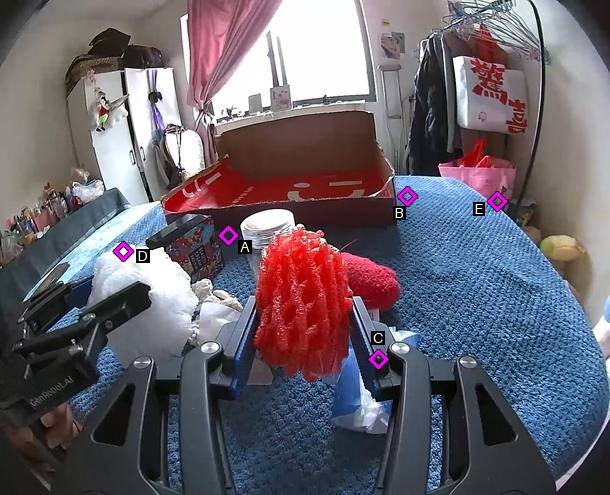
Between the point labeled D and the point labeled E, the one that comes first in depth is the point labeled D.
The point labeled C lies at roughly 6.9 cm from the camera.
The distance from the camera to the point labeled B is 36.1 cm.
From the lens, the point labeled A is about 32.2 cm away.
